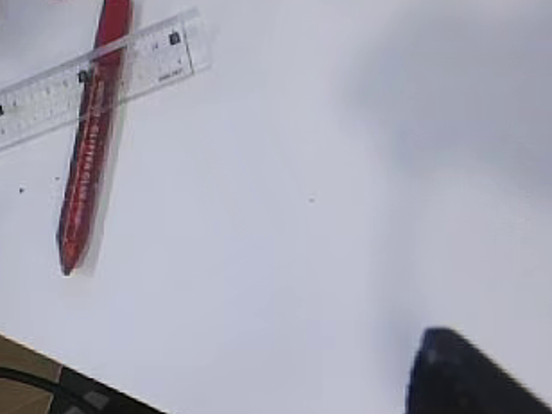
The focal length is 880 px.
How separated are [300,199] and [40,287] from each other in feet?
0.431

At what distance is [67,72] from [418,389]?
320 millimetres

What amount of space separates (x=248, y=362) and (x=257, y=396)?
14 mm

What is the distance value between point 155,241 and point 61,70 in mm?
92

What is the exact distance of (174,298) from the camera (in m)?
0.388

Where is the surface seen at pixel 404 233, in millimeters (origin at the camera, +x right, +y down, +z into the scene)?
(51, 11, 361)

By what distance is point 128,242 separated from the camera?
0.396m

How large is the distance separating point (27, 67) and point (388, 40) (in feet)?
0.568

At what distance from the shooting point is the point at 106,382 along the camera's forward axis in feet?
1.294

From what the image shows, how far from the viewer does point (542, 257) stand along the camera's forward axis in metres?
0.347

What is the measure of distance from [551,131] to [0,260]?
251mm

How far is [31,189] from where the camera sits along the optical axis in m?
0.411

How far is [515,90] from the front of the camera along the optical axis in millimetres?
353

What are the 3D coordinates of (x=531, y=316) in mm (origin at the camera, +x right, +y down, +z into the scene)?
(96, 41, 347)

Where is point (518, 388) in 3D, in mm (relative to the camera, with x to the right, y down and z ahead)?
(27, 20, 103)

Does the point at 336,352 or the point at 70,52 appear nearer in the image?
the point at 336,352

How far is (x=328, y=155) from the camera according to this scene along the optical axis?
37.2 centimetres

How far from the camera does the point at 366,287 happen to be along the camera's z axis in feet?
1.196

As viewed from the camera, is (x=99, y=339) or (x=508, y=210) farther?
(x=99, y=339)

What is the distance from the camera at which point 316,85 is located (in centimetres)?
37.5
